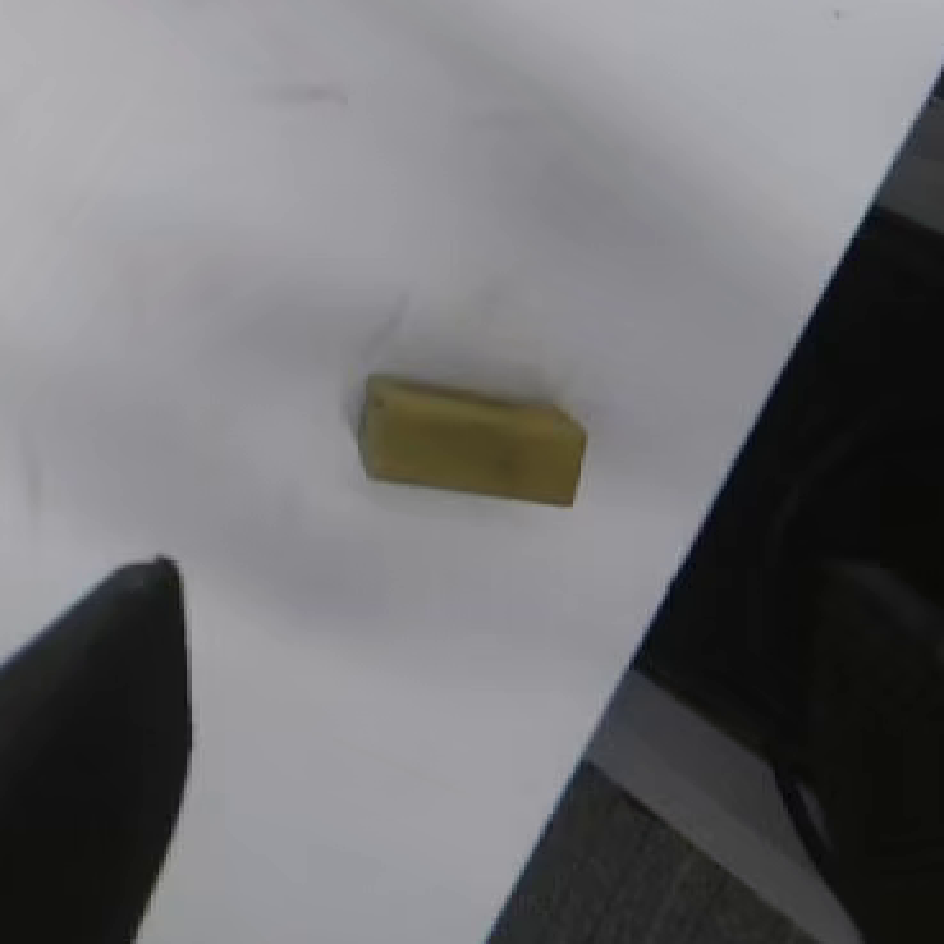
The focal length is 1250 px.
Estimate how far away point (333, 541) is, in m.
0.203
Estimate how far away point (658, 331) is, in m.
0.207
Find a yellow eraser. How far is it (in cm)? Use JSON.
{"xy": [472, 441], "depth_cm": 18.8}
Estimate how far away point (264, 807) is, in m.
0.208
